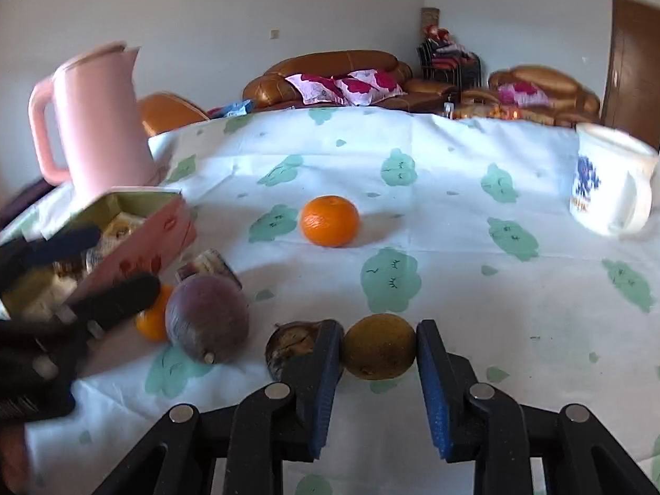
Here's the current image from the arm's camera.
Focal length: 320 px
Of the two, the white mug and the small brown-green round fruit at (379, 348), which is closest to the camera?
the small brown-green round fruit
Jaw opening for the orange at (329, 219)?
4.9 cm
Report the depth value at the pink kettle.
29.6 cm
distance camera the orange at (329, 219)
24.8 cm
